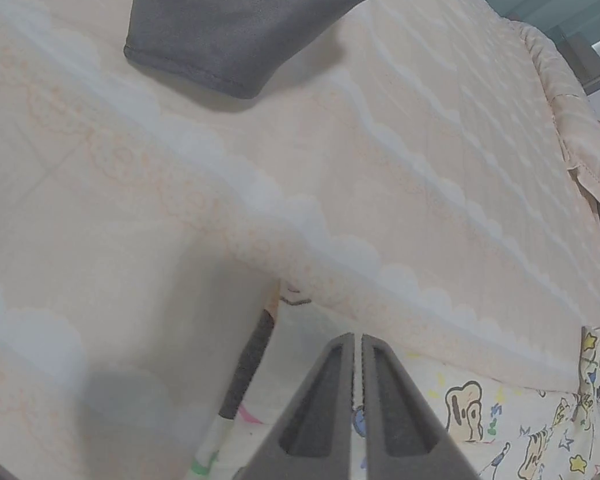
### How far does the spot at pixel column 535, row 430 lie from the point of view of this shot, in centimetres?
15.9cm

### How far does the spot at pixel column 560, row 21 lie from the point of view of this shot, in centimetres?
76.7cm

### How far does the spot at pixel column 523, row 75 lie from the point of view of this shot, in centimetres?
47.0cm

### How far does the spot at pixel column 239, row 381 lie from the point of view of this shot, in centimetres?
9.1cm

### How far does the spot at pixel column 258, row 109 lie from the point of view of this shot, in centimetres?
11.7cm

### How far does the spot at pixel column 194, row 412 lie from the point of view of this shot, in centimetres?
8.3cm

